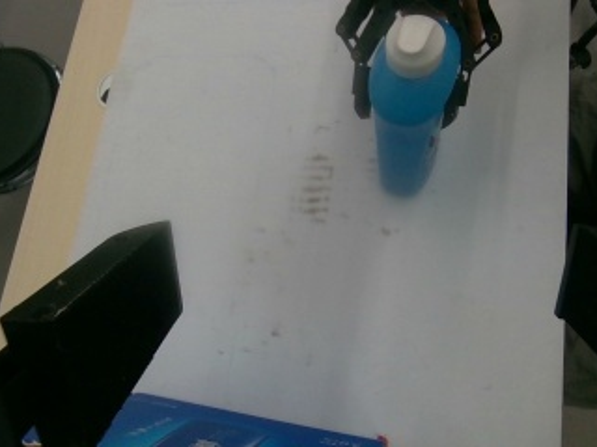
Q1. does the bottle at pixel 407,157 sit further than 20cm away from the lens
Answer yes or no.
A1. yes

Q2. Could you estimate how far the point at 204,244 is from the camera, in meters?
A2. 0.432m

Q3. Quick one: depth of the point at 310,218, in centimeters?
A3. 41.1cm

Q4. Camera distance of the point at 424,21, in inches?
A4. 8.3in

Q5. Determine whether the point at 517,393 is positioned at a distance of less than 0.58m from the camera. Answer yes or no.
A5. yes

